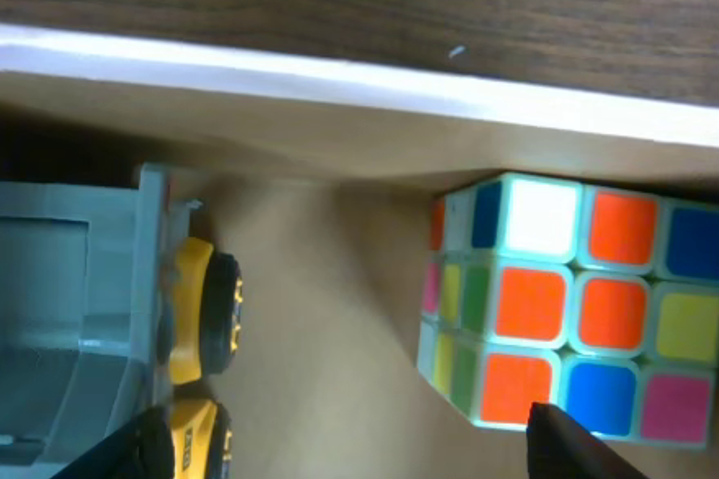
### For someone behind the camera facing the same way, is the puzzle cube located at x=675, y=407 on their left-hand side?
no

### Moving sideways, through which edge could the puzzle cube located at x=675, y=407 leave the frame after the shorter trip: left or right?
right

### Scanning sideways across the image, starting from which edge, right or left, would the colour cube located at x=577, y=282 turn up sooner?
right

